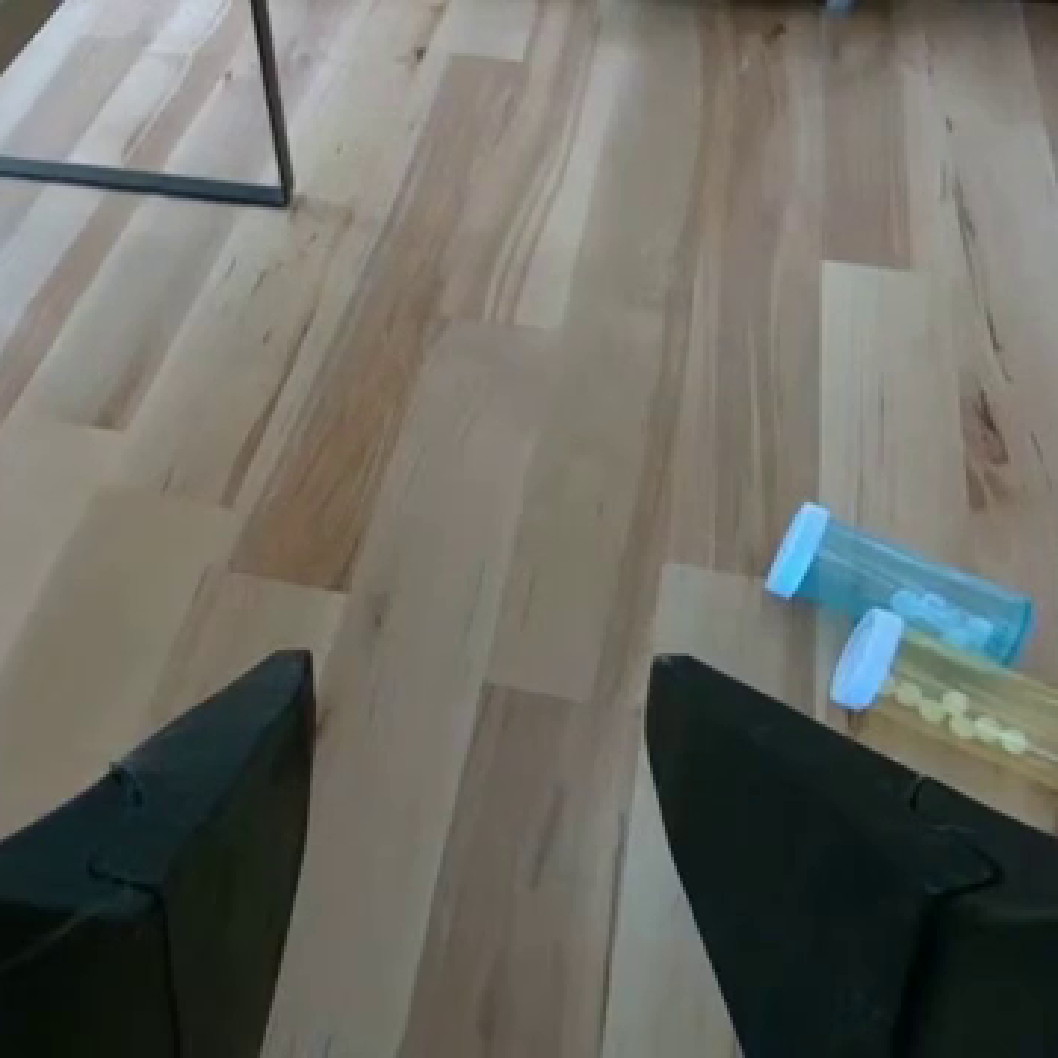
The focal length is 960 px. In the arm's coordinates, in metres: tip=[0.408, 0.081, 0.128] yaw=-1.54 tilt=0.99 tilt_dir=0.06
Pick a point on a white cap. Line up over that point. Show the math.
White cap: pixel (867, 657)
Going straight down, the gripper lands at: (493, 970)
Error right in the picture: about 0.096 m
Error up in the picture: about 0.066 m
Picture right, in the arm's axes = (cos(yaw), sin(yaw)) = (cos(-1.54), sin(-1.54)) = (0.031, -1.000)
Picture up, in the arm's axes = (-sin(yaw), cos(yaw)) = (1.000, 0.031)
Move = error right * picture right + error up * picture up = 0.096 * (0.031, -1.000) + 0.066 * (1.000, 0.031) = (0.069, -0.094) m
Goal = tip + move = (0.408, 0.081) + (0.069, -0.094) = (0.477, -0.013) m
Distance to move = sqrt(0.069^2 + (-0.094)^2) = 0.117 m
Lined up already (within 0.02 m)? 0.117 >= 0.02, so no
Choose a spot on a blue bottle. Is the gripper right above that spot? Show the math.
Blue bottle: pixel (840, 568)
Going straight down, the gripper lands at: (493, 970)
Error right in the picture: about 0.098 m
Error up in the picture: about 0.095 m
Picture right, in the arm's axes = (cos(yaw), sin(yaw)) = (cos(-1.54), sin(-1.54)) = (0.031, -1.000)
Picture up, in the arm's axes = (-sin(yaw), cos(yaw)) = (1.000, 0.031)
Move = error right * picture right + error up * picture up = 0.098 * (0.031, -1.000) + 0.095 * (1.000, 0.031) = (0.098, -0.095) m
Goal = tip + move = (0.408, 0.081) + (0.098, -0.095) = (0.506, -0.014) m
Distance to move = sqrt(0.098^2 + (-0.095)^2) = 0.136 m
Lined up (within 0.02 m)? 0.136 >= 0.02, so no
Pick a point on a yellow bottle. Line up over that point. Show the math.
Yellow bottle: pixel (967, 701)
Going straight down, the gripper lands at: (493, 970)
Error right in the picture: about 0.125 m
Error up in the picture: about 0.060 m
Picture right, in the arm's axes = (cos(yaw), sin(yaw)) = (cos(-1.54), sin(-1.54)) = (0.031, -1.000)
Picture up, in the arm's axes = (-sin(yaw), cos(yaw)) = (1.000, 0.031)
Move = error right * picture right + error up * picture up = 0.125 * (0.031, -1.000) + 0.060 * (1.000, 0.031) = (0.064, -0.123) m
Goal = tip + move = (0.408, 0.081) + (0.064, -0.123) = (0.472, -0.042) m
Distance to move = sqrt(0.064^2 + (-0.123)^2) = 0.139 m
Lined up already (within 0.02 m)? 0.139 >= 0.02, so no
